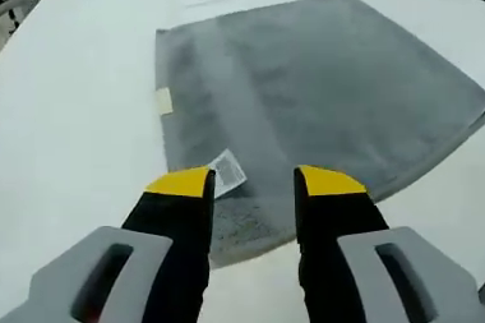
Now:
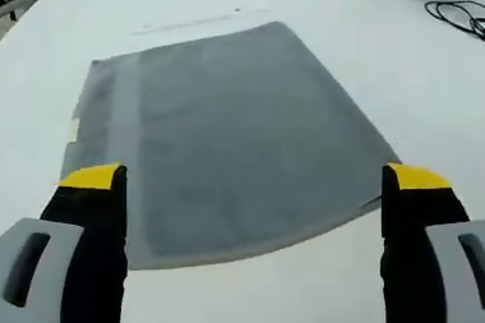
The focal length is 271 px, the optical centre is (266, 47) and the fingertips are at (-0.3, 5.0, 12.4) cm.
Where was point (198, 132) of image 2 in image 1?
[316, 82]
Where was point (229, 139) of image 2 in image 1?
[348, 86]
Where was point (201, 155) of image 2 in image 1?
[329, 102]
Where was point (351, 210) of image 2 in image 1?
[464, 130]
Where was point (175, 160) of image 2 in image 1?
[306, 110]
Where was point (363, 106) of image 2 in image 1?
[444, 56]
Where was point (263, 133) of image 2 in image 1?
[376, 79]
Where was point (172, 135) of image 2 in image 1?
[290, 90]
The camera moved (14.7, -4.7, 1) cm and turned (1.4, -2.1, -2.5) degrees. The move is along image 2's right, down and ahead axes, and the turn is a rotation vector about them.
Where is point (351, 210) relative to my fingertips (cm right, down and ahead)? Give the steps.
In image 1: (464, 130)
Lens distortion: too large to triangulate
Depth ≈ 21.1 cm
Right of the camera ≈ 8.0 cm
Down from the camera ≈ 15.2 cm
Offset = (right, down, depth) - fingertips = (8.0, 15.2, 21.1) - (-0.3, 5.0, 12.4) = (8.3, 10.2, 8.7) cm
If I closed now, would that point be between the fingertips? no
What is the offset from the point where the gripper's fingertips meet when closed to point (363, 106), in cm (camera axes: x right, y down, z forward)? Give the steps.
In image 1: (444, 56)
Lens distortion: too large to triangulate
Depth ≈ 33.1 cm
Right of the camera ≈ 12.6 cm
Down from the camera ≈ 7.7 cm
Offset = (right, down, depth) - fingertips = (12.6, 7.7, 33.1) - (-0.3, 5.0, 12.4) = (12.9, 2.7, 20.7) cm
If I closed now, would that point be between the fingertips? no
